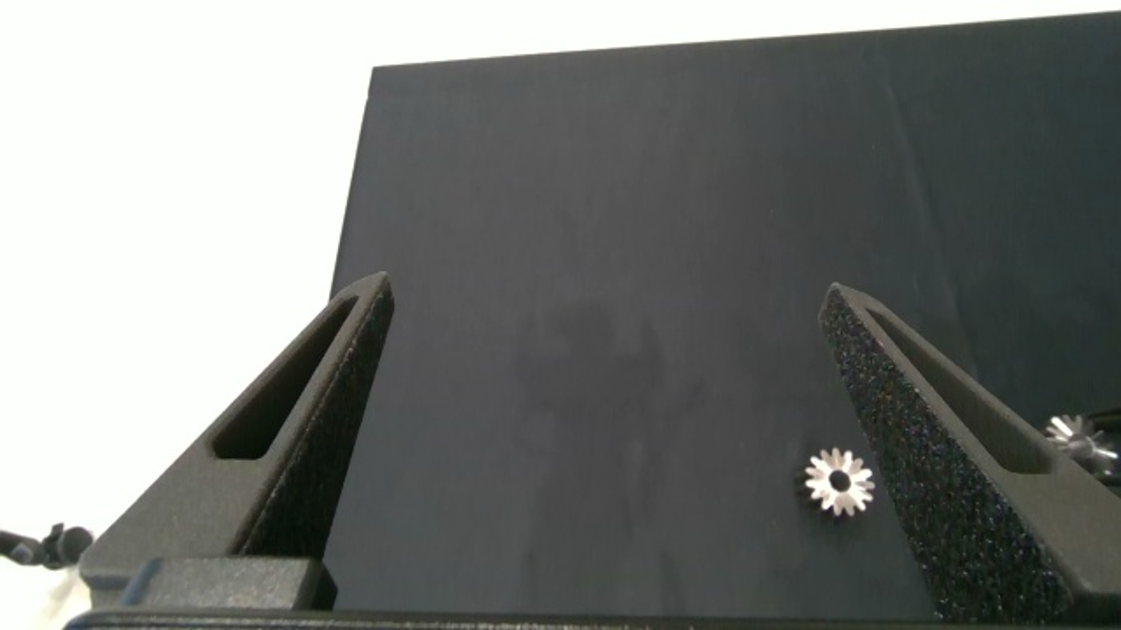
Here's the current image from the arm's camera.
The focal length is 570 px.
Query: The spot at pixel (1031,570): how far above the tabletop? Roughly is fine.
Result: Relative to the tabletop, the height of the spot at pixel (1031,570) is 410 mm.
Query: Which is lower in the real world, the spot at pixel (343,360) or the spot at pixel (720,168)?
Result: The one that's lower is the spot at pixel (720,168).
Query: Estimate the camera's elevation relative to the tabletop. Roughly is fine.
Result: The lens's height over the tabletop is 490 mm.
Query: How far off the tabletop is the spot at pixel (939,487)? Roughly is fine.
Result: The spot at pixel (939,487) is 396 mm above the tabletop.
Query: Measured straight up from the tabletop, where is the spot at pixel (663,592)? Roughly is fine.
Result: The spot at pixel (663,592) is 0 mm above the tabletop.
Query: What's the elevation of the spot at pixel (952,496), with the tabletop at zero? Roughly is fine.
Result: Relative to the tabletop, the height of the spot at pixel (952,496) is 399 mm.
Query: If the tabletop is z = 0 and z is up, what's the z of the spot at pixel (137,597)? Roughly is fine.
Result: Measured up from the tabletop, the spot at pixel (137,597) is at 425 mm.
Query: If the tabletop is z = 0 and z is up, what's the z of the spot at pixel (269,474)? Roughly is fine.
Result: Relative to the tabletop, the height of the spot at pixel (269,474) is 418 mm.
